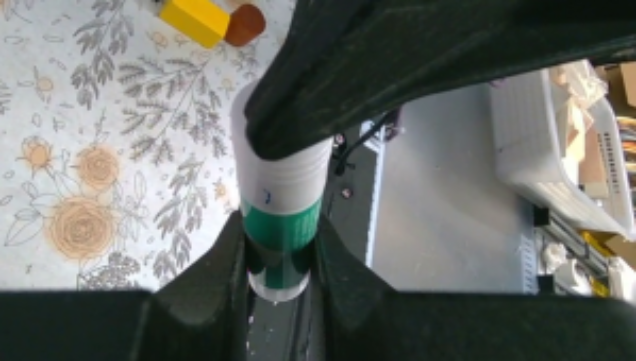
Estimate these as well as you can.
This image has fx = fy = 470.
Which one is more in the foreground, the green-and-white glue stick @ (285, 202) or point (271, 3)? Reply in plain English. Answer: Between the green-and-white glue stick @ (285, 202) and point (271, 3), the one closer to the camera is the green-and-white glue stick @ (285, 202).
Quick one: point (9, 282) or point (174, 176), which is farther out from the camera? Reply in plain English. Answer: Of the pair point (174, 176) and point (9, 282), the one farther out is point (174, 176).
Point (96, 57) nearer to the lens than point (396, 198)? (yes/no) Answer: Yes.
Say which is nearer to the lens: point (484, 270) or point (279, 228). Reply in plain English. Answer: From the camera's viewpoint, the closer of point (484, 270) and point (279, 228) is point (279, 228).
